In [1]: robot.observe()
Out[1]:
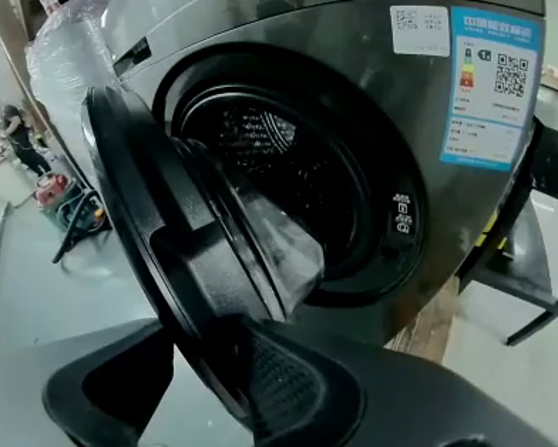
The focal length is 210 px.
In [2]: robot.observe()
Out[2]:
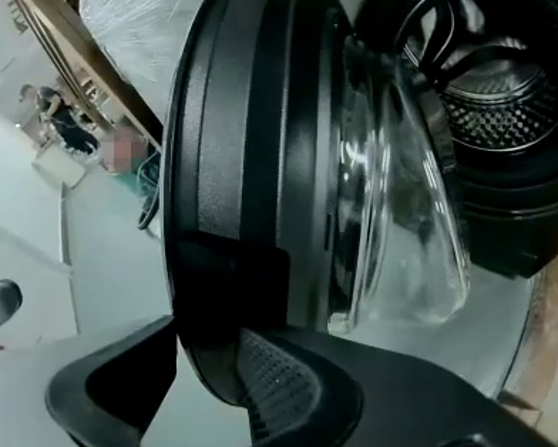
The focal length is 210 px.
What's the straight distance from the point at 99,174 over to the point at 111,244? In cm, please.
159
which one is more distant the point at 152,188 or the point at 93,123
point at 93,123
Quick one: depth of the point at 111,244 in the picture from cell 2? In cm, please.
119
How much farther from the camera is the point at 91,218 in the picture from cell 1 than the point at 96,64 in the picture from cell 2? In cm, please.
29
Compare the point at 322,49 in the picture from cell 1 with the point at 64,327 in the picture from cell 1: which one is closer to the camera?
point at 322,49 in the picture from cell 1
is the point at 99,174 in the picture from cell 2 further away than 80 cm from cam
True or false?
True
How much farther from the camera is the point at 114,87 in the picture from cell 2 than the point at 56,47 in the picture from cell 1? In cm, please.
55
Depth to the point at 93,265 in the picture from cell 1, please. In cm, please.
88
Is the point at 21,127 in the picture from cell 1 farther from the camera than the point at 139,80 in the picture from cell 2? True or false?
True
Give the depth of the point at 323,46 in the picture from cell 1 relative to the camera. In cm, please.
14
